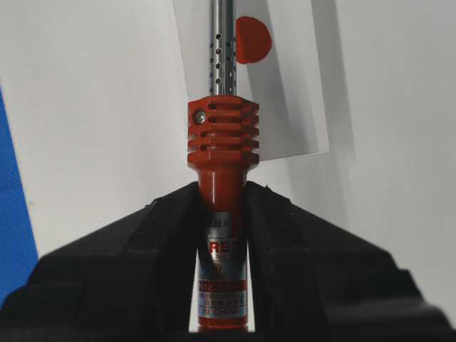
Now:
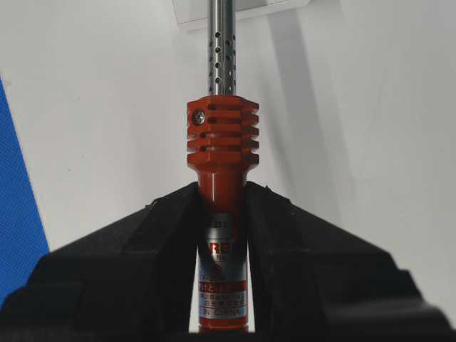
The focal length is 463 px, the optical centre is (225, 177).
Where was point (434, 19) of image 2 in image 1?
out of view
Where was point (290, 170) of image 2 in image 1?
hidden
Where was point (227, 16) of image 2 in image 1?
moved
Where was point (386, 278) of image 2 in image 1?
on the gripper
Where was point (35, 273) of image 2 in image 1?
on the gripper
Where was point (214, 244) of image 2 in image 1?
moved
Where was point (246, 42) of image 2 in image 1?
[280, 175]
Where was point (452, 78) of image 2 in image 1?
out of view
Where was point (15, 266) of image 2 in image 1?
out of view
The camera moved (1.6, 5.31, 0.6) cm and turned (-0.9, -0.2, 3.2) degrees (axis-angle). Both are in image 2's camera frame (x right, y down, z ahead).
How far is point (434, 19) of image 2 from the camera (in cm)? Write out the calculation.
Match in image 1: out of view, so can't triangulate
Depth by eye ≈ 19.5 cm
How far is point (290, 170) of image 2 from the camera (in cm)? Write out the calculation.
Match in image 1: hidden, so can't triangulate
Depth by eye ≈ 20.7 cm
